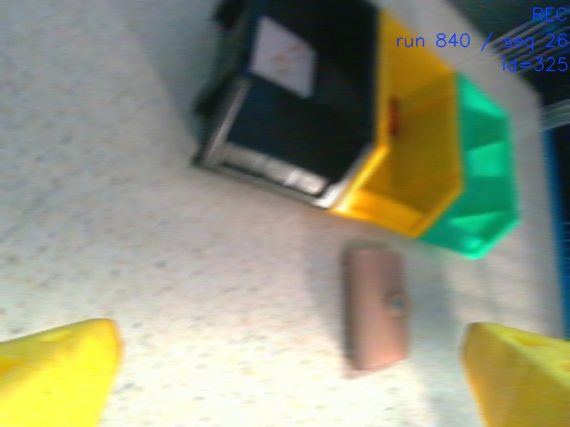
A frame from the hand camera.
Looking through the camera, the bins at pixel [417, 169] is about 36.2 cm away.
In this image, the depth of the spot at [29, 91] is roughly 20.6 cm.
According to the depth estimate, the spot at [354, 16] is 31.3 cm from the camera.
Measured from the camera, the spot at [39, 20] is 21.7 cm away.
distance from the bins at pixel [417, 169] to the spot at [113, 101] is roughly 28.7 cm
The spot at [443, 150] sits 34.5 cm from the camera.
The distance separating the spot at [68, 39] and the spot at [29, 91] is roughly 4.5 cm.
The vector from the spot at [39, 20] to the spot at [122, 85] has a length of 5.8 cm.
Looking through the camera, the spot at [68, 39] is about 22.4 cm away.
